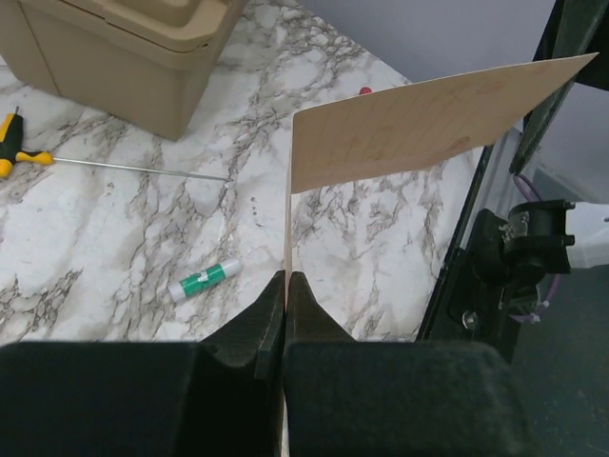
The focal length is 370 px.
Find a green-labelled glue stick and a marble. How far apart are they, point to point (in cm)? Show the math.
Green-labelled glue stick: pixel (183, 289), depth ≈ 39.7 cm
Marble: pixel (96, 240), depth ≈ 40.6 cm
Difference across the image ≈ 11.2 cm
Depth difference = 40.6 − 39.7 = 0.9 cm
Total distance = √(difference across the image² + depth difference²) = √(11.2² + 0.9²) = 11.2 cm
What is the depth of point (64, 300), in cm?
37.6
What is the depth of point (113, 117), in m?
0.46
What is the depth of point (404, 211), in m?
0.55
